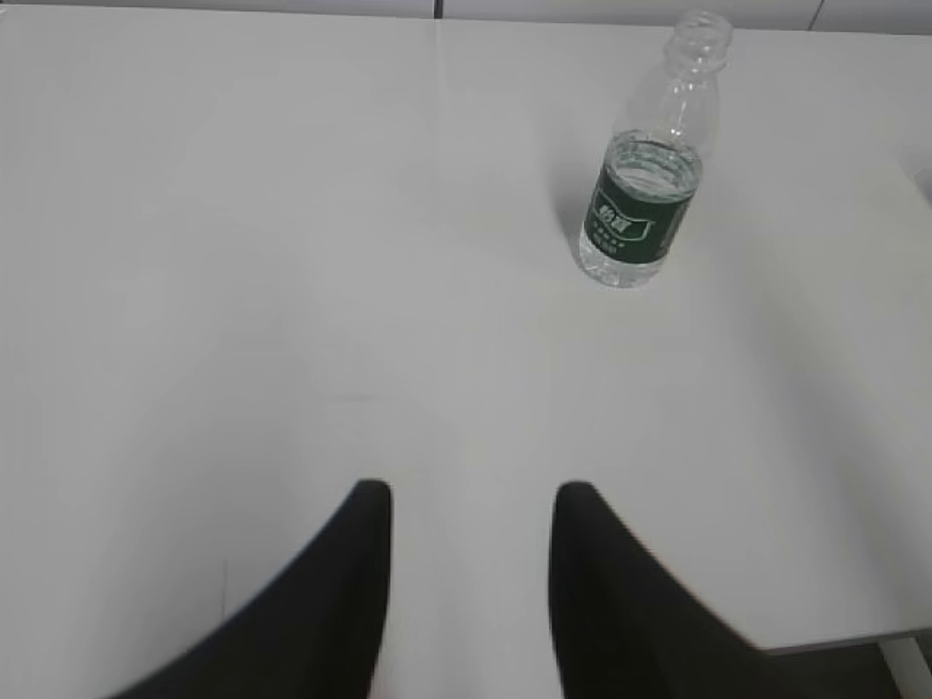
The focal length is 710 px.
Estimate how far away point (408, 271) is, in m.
0.465
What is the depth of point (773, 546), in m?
0.366
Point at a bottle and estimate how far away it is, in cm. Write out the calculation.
Position in the image: (651, 168)
Edge pixels: (614, 132), (702, 164)
Span in pixels = sqrt((702 - 614)^2 + (164 - 132)^2) = 94 px
True span: about 5.3 cm
Depth = focal length * true span / span in pixels = 710 * 5.3 / 94 = 40.0 cm
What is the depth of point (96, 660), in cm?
30.2
